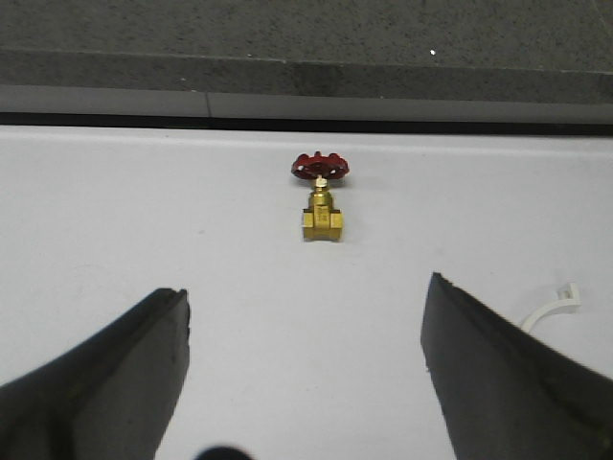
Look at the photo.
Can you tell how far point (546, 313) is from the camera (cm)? Estimated at 37.7cm.
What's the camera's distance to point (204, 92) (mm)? Around 436mm.
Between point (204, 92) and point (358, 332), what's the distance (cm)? 25.4cm
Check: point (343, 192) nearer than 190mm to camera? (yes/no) No
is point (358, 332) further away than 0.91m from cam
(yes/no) No
